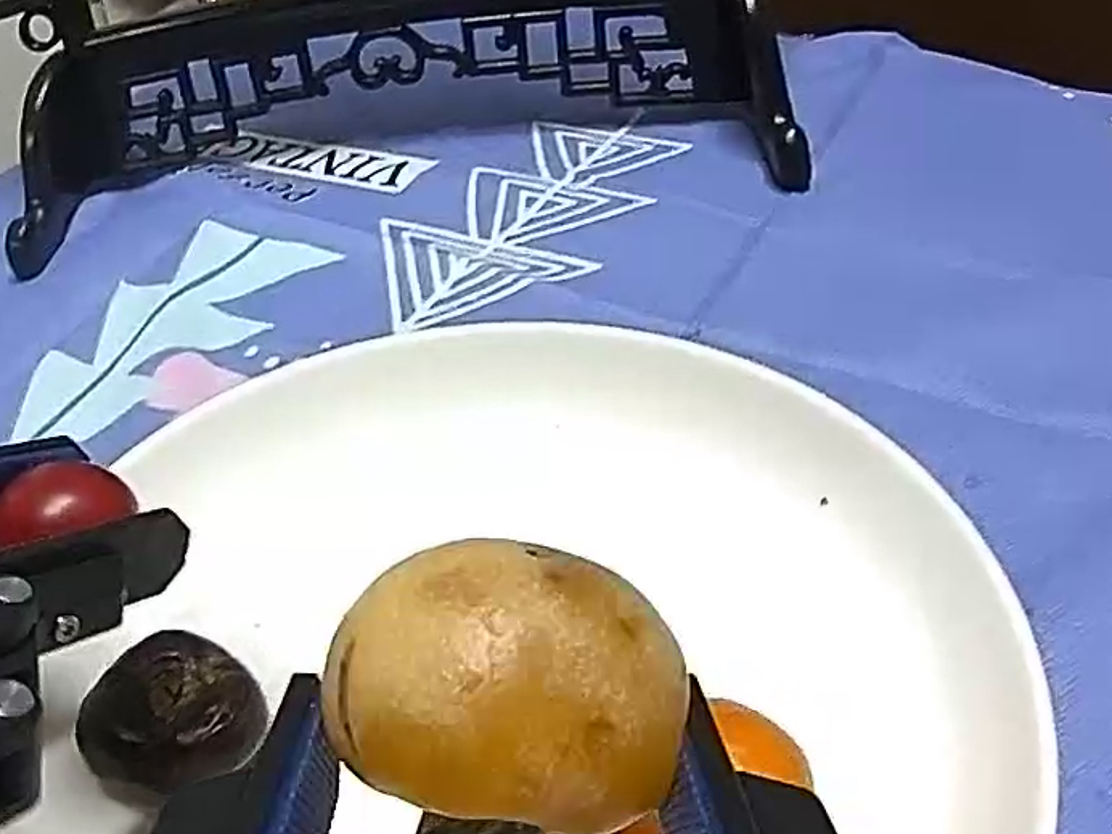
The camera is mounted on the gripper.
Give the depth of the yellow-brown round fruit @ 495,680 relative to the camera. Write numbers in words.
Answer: Four inches
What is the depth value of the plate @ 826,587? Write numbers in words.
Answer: Nine inches
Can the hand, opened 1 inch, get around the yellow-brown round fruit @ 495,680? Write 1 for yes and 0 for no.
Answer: 0
